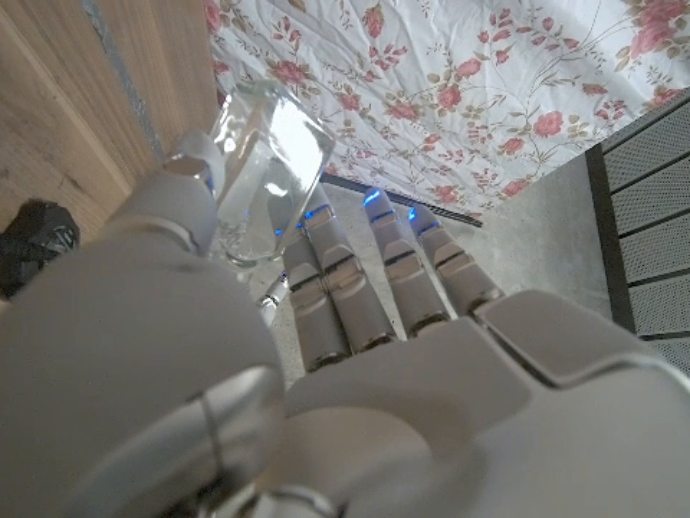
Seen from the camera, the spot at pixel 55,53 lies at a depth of 256 millimeters.
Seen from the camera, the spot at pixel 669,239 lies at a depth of 1114 millimeters.
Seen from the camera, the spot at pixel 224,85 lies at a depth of 698 millimeters.
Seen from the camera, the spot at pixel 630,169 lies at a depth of 1291 millimeters.
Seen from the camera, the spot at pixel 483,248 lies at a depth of 1155 millimeters.
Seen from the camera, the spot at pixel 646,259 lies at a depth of 1171 millimeters.
